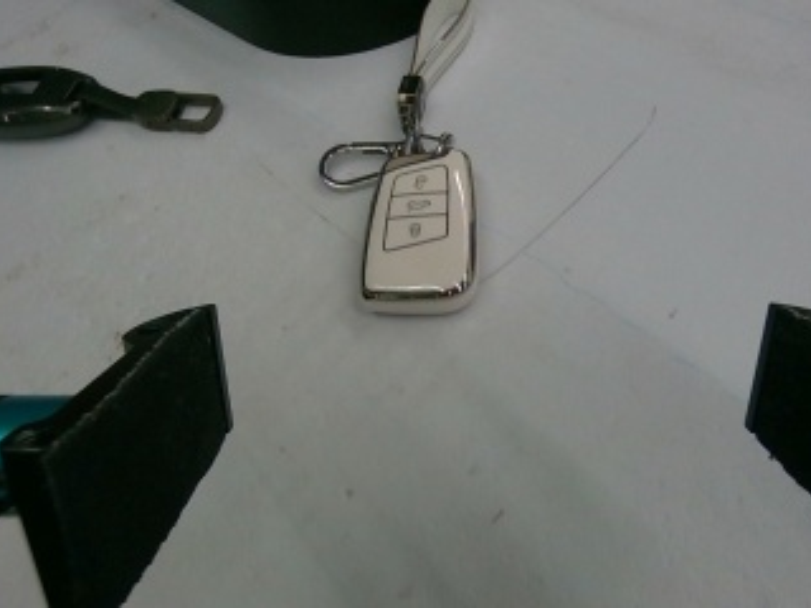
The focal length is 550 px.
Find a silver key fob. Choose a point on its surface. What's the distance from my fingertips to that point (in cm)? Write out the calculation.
Where the fingertips would meet: pixel (471, 335), depth ≈ 11.2 cm
Silver key fob: pixel (419, 274), depth ≈ 18.5 cm
Ahead = object depth - fingertip depth = 18.5 - 11.2 = 7.3 cm
Right of the fingertips ≈ -1.2 cm
Down from the fingertips ≈ -1.6 cm
Distance = √(ahead² + right² + down²) = √(7.3² + (-1.2)² + (-1.6)²) = 7.6 cm
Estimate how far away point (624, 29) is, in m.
0.264
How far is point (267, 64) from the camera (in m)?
0.281
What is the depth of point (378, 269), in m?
0.188
